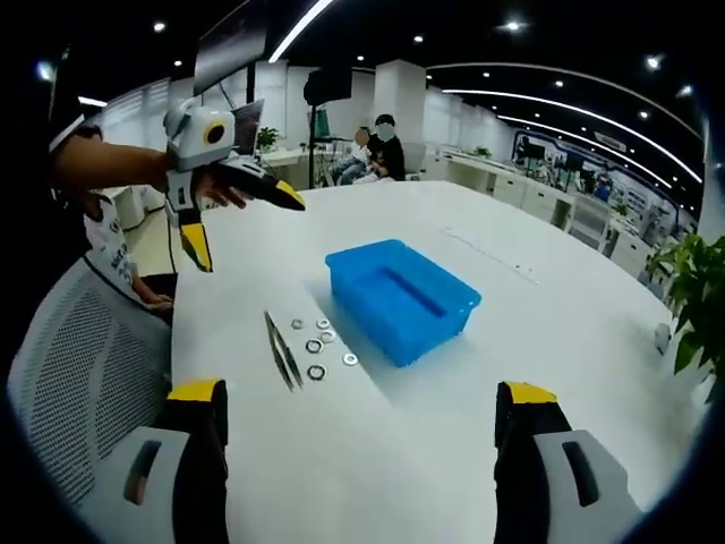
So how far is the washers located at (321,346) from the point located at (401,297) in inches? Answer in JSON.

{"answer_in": 5.2}

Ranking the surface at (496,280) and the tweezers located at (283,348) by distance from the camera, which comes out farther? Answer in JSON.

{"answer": "surface at (496,280)"}

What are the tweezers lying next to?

Small metal rings

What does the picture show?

A white table in an office holds a blue plastic bin, tweezers and several small metal rings, with gripper jaws in the foreground, another gripper at the upper left and people sitting nearby.

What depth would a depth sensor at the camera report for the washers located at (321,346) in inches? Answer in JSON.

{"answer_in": 9.9}

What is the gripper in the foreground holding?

The foreground gripper isn't holding anything; its jaws are open and empty.

